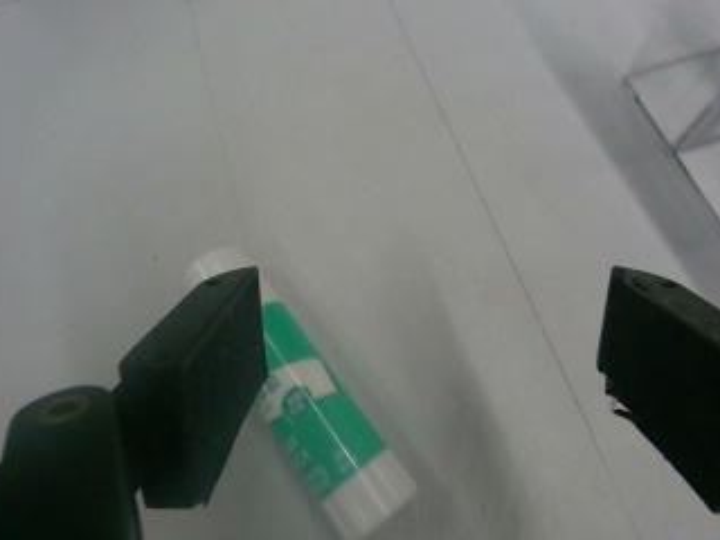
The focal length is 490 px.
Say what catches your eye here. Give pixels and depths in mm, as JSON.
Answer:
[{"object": "glue stick", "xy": [320, 433], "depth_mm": 136}]

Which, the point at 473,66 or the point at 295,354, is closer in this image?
the point at 295,354

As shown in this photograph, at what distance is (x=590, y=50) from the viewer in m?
0.214

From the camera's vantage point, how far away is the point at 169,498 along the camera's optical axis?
7.0cm

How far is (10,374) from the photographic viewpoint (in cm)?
17.6

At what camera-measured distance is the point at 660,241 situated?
177 millimetres

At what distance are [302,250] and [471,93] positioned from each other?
0.331 feet

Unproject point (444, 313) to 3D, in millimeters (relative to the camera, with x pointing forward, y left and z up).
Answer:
(172, -30, -16)

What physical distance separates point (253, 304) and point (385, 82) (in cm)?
15.2

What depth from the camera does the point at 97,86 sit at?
220 millimetres

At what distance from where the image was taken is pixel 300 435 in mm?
137

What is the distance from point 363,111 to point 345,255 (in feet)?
0.220

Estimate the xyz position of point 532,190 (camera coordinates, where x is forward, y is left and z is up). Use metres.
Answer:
(0.188, -0.068, 0.031)

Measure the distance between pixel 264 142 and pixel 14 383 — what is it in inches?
4.92

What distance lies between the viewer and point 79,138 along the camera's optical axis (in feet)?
0.691

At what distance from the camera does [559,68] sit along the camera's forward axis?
0.211m

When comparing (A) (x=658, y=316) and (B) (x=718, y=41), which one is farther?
(B) (x=718, y=41)

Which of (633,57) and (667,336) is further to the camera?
(633,57)
